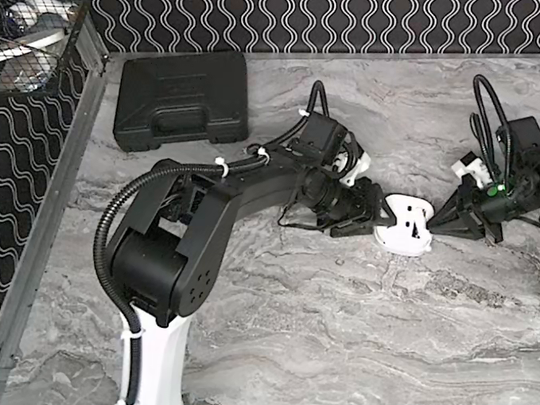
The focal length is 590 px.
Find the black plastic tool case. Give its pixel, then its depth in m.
(178, 96), 1.094 m
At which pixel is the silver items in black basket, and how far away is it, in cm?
(33, 27), 87.2 cm
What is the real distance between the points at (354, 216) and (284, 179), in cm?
19.8
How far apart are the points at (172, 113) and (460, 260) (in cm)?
56.3
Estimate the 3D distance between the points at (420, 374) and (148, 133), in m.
0.602
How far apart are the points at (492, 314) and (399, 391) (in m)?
0.182
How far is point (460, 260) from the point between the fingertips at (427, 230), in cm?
7.7
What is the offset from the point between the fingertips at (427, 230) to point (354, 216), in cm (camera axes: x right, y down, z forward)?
-11.6, -3.3, -6.5
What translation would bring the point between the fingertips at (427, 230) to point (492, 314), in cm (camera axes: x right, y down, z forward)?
9.3, 12.0, -4.0
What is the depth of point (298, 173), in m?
0.730
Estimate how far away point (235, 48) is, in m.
1.263
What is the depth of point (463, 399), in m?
0.819
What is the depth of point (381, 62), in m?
1.232
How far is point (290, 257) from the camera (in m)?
0.957
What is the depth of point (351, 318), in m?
0.895
